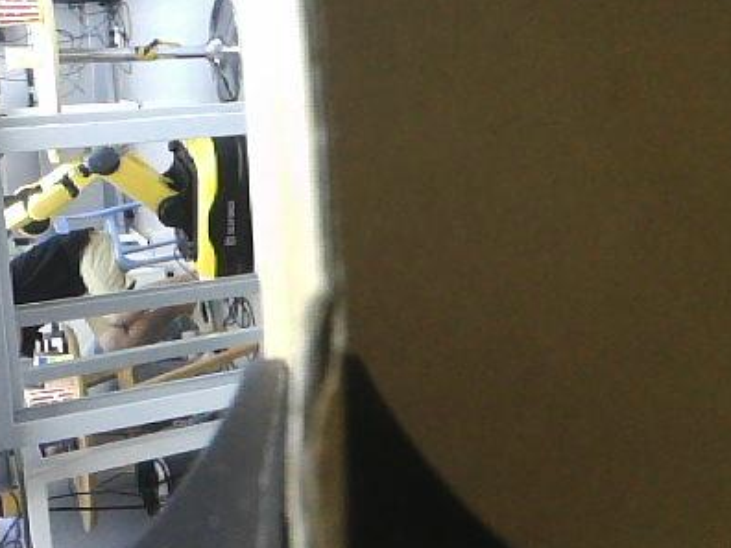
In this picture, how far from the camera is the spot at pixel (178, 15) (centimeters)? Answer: 324.0 centimeters
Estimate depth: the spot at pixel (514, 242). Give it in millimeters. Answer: 147 millimeters
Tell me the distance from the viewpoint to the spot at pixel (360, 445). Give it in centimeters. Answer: 9.4 centimeters
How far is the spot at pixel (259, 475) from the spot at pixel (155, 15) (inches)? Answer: 138.6 inches
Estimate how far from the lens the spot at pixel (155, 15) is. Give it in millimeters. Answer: 3370 millimeters
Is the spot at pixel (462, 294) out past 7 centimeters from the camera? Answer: Yes
